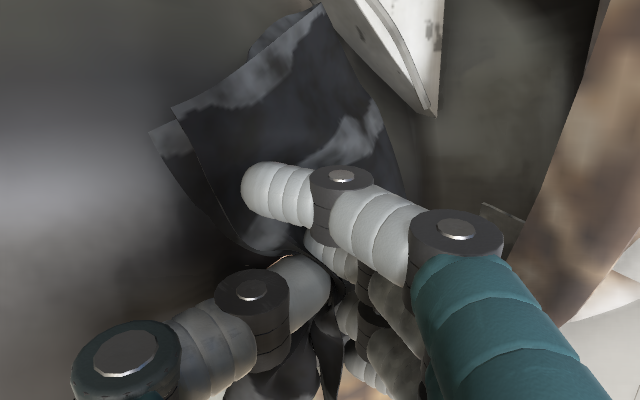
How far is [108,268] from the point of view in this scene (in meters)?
0.110

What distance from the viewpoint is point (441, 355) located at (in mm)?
62

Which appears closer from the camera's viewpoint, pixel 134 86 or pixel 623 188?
pixel 623 188

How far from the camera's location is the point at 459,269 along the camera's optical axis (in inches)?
2.72

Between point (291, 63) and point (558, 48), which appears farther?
point (558, 48)

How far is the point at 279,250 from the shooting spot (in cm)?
13.0

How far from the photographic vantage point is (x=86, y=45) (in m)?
0.107

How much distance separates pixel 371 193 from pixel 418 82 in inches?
3.77

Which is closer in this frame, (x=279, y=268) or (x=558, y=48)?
(x=279, y=268)

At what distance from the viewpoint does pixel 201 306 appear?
0.364ft

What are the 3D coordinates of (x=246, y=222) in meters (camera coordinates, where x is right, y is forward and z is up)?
(-0.021, 0.122, -0.007)

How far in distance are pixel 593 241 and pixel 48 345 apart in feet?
0.457

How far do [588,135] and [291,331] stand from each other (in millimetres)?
91

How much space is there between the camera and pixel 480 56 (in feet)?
0.749

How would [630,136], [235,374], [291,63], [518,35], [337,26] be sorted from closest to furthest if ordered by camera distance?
[630,136] < [235,374] < [291,63] < [337,26] < [518,35]

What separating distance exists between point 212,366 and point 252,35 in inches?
3.82

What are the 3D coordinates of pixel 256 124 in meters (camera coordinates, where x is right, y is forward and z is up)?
(-0.017, 0.115, 0.021)

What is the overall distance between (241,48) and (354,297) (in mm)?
85

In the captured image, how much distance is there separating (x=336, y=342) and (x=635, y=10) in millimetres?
119

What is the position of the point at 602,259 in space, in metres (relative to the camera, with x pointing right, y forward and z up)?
(0.066, 0.098, -0.014)

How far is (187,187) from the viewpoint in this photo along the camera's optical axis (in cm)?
11.2

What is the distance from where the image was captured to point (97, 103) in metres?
0.106

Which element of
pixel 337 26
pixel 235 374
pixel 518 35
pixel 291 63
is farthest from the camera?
pixel 518 35
